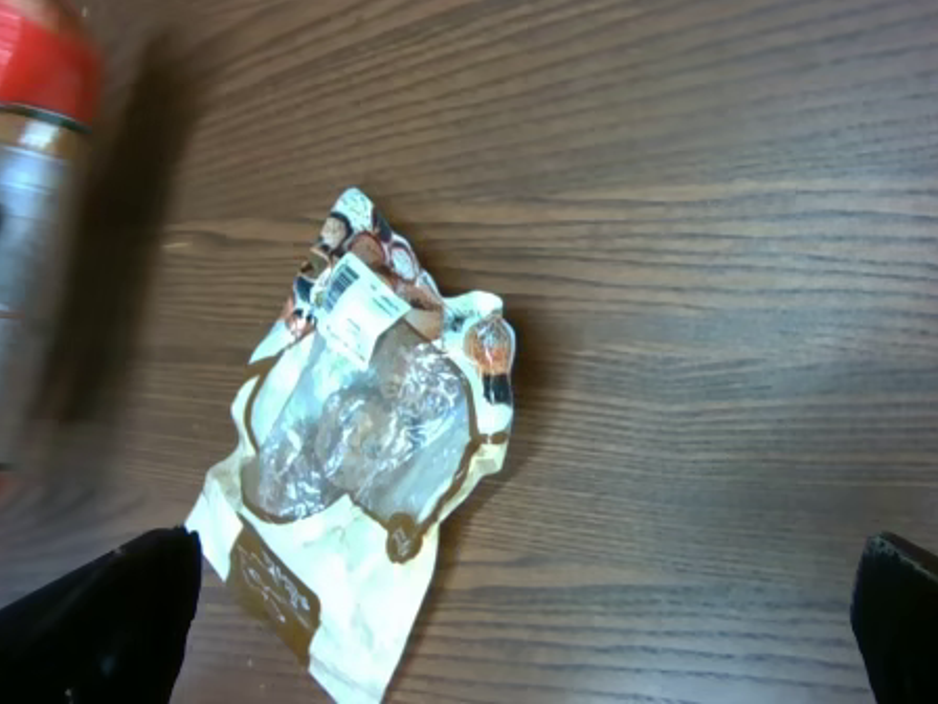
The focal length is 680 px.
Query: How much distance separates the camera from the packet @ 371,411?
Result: 307 millimetres
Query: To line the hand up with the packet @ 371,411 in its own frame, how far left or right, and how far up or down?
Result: 69 millimetres left, 92 millimetres down
